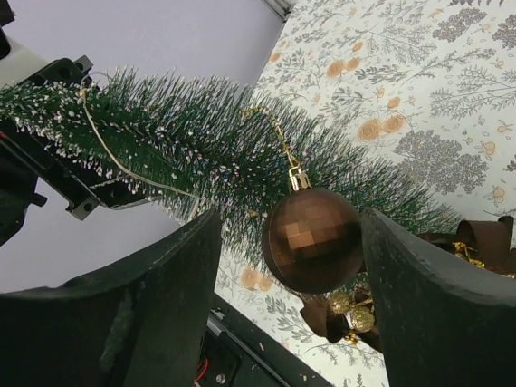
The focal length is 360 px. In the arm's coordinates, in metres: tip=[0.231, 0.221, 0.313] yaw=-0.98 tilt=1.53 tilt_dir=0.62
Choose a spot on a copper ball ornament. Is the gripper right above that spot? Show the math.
Copper ball ornament: at (312, 230)
Where the gripper would land: (295, 222)
Offset right in the image ≈ 0.006 m
Offset up in the image ≈ -0.004 m
Image right, in the arm's axes = (cos(yaw), sin(yaw)) = (cos(-0.98), sin(-0.98)) = (0.557, -0.830)
Image up, in the arm's axes = (-sin(yaw), cos(yaw)) = (0.830, 0.557)
Move = offset right × image right + offset up × image up = 0.006 × (0.557, -0.830) + (-0.004) × (0.830, 0.557) = (0.000, -0.007) m
Target = tip + move = (0.231, 0.221) + (0.000, -0.007) = (0.231, 0.214) m
Distance to move = √(0.000² + (-0.007)²) = 0.007 m
Lined up (within 0.02 m)? 0.007 < 0.02, so yes
